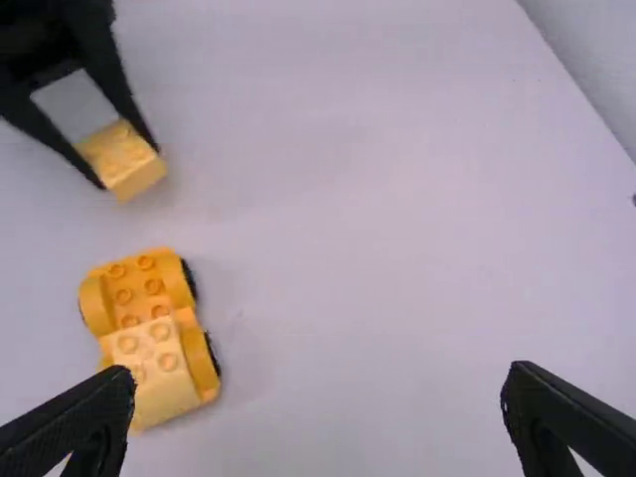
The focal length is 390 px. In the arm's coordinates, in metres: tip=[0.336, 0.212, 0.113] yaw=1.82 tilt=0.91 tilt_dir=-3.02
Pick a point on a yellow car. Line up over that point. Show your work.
Yellow car: pixel (137, 300)
Going straight down, the gripper lands at: (284, 411)
Error right in the picture ~ -0.086 m
Error up in the picture ~ 0.056 m
Picture right, in the arm's axes = (cos(yaw), sin(yaw)) = (cos(1.82), sin(1.82)) = (-0.247, 0.969)
Picture up, in the arm's axes = (-sin(yaw), cos(yaw)) = (-0.969, -0.247)
Move = error right * picture right + error up * picture up = -0.086 * (-0.247, 0.969) + 0.056 * (-0.969, -0.247) = (-0.033, -0.097) m
New position = tip + move = (0.336, 0.212) + (-0.033, -0.097) = (0.303, 0.115) m
Distance to move = sqrt((-0.033)**2 + (-0.097)**2) = 0.102 m
Already lined up (within 0.02 m)? 0.102 >= 0.02, so no
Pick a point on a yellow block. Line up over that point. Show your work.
Yellow block: pixel (124, 161)
Going straight down, the gripper lands at: (284, 411)
Error right in the picture ~ -0.098 m
Error up in the picture ~ 0.128 m
Picture right, in the arm's axes = (cos(yaw), sin(yaw)) = (cos(1.82), sin(1.82)) = (-0.247, 0.969)
Picture up, in the arm's axes = (-sin(yaw), cos(yaw)) = (-0.969, -0.247)
Move = error right * picture right + error up * picture up = -0.098 * (-0.247, 0.969) + 0.128 * (-0.969, -0.247) = (-0.100, -0.127) m
New position = tip + move = (0.336, 0.212) + (-0.100, -0.127) = (0.236, 0.085) m
Distance to move = sqrt((-0.100)**2 + (-0.127)**2) = 0.162 m
Already lined up (within 0.02 m)? 0.162 >= 0.02, so no
